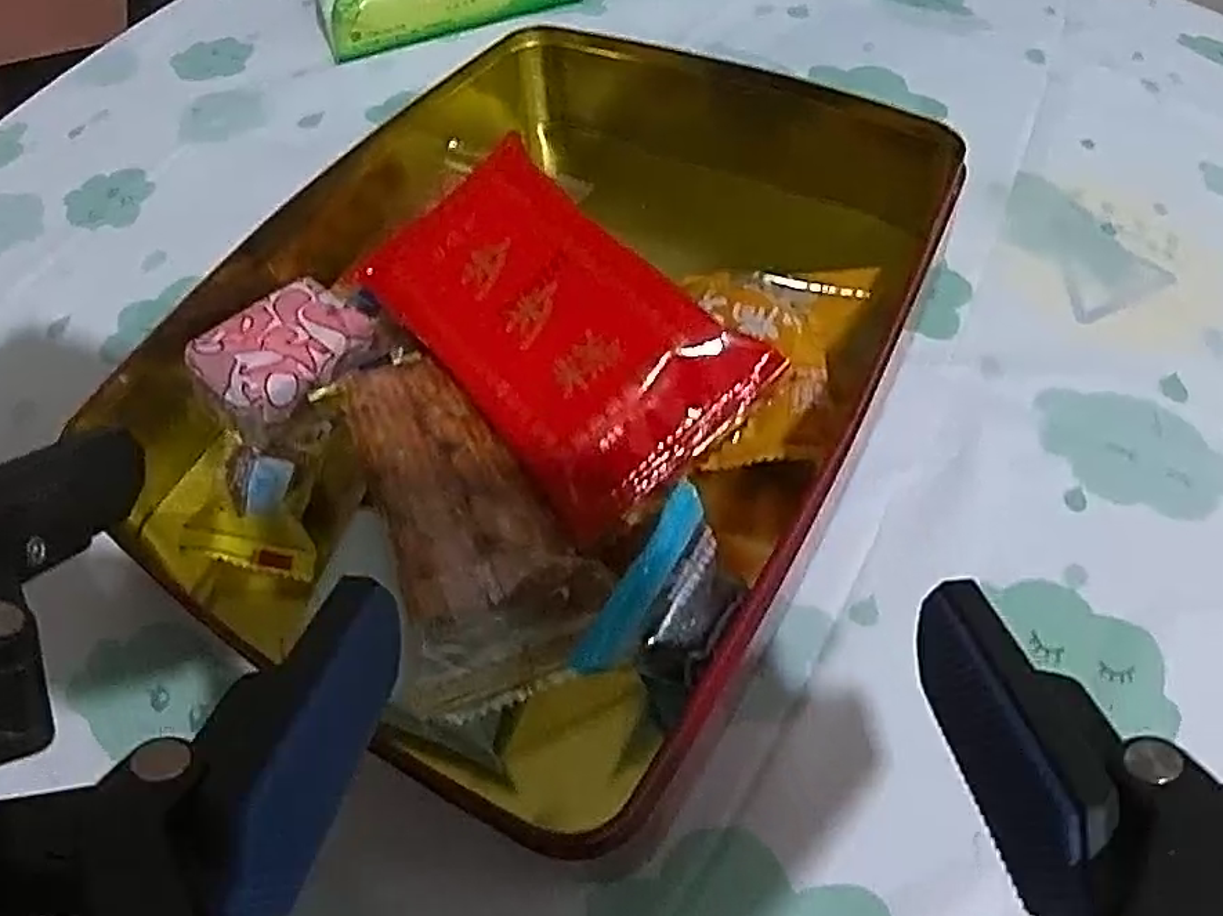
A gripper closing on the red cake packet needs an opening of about 5.1 cm.
